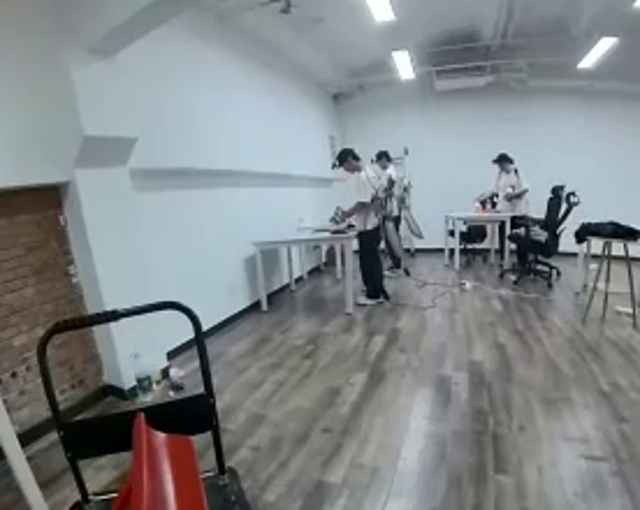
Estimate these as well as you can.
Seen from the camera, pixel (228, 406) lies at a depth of 1.76 m.
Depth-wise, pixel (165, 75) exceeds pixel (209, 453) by 1.20 m.
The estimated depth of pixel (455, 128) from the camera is 6.21 m.
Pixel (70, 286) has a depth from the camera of 1.67 m.
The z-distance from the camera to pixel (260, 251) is 3.85 m.
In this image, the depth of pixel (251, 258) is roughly 3.72 m.
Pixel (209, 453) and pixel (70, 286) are 1.28 m apart.
